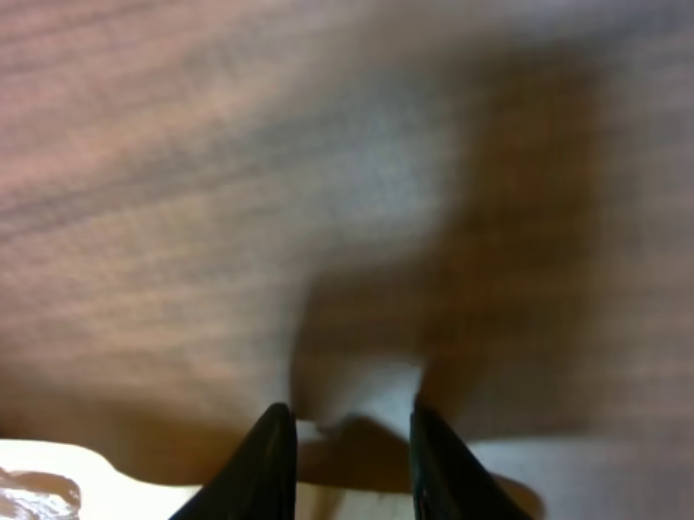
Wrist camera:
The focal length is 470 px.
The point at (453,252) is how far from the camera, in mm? 82 mm.
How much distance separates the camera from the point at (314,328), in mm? 94 mm.
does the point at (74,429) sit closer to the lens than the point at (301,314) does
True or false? False.
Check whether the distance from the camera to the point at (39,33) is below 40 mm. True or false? False.
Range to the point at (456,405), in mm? 92 mm.
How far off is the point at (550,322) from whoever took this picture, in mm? 82 mm.
